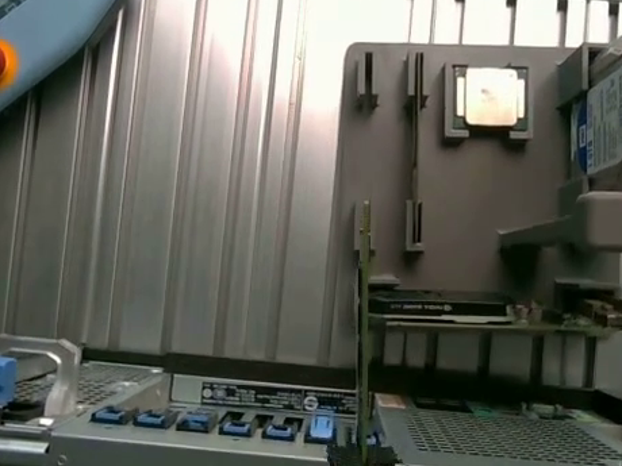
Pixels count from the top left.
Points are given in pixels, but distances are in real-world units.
Going straight from the spot at pixel (30,95) to the spot at pixel (507,139) covers 364 millimeters.
The distance from the camera to the spot at pixel (507,139) is 392 millimeters.
Straight-line distance, the spot at pixel (135,327) to the spot at pixel (411,250): 213 millimeters.
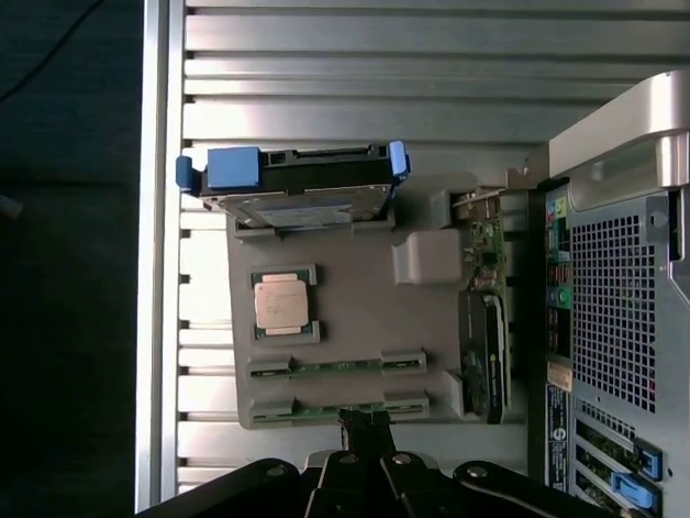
Going straight from the blue-framed hard drive near (290,182) to the spot at pixel (516,354) covers 266 millimeters.
The distance from the camera to the blue-framed hard drive near (290,182) is 223 millimeters.
Straight-line distance, the CPU near (284,305) to the grey holder near (355,309): 60 millimeters.
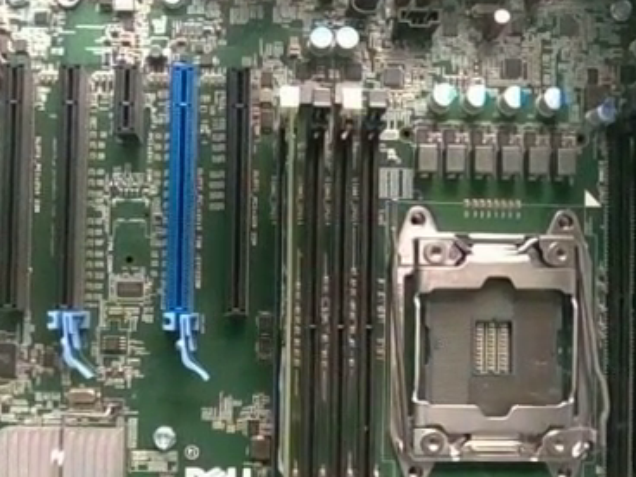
Going straight from the ram near (291,303) to the socket near (488,346) covers 78 millimeters.
The distance from the camera to the ram near (291,303) is 236 millimeters.
Straight-line distance, the spot at pixel (178,450) to the spot at pixel (496,168): 160 millimeters.
